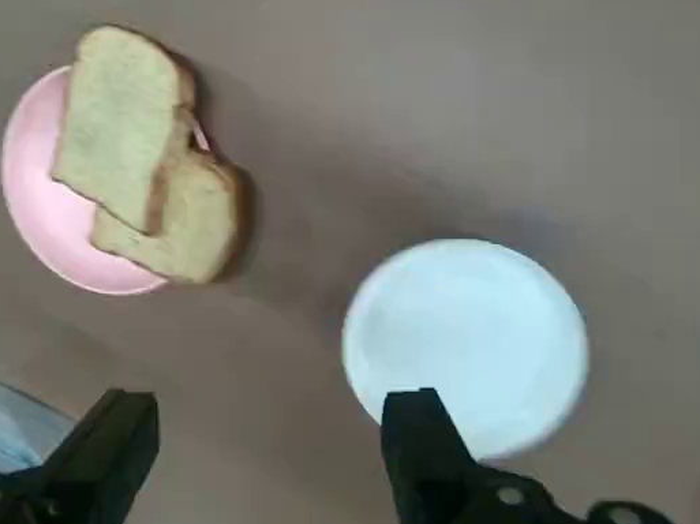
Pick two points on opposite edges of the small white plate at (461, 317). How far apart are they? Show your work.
Actual size ~ 18.7 cm
Edges: (354, 301), (581, 387)
Size in the image = sqrt((581 - 354)**2 + (387 - 301)**2) = 243 px
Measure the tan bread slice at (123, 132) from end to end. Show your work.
Actual size ~ 13.8 cm
Edges: (106, 208), (146, 38)
Size in the image = sqrt((146 - 106)**2 + (208 - 38)**2) = 175 px
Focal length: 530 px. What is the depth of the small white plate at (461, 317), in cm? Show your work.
Distance = focal length * actual size / size in the image = 530 * 18.7 / 243 = 40.8 cm
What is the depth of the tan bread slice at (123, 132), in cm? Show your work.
Distance = focal length * actual size / size in the image = 530 * 13.8 / 175 = 41.8 cm
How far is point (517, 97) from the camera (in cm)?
39.3
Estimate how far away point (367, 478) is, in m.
0.479
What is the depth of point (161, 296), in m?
0.488
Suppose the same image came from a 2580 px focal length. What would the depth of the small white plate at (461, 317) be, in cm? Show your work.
Distance = focal length * actual size / size in the image = 2580 * 18.7 / 243 = 198.5 cm
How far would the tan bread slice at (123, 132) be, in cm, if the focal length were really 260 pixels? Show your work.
Distance = focal length * actual size / size in the image = 260 * 13.8 / 175 = 20.5 cm
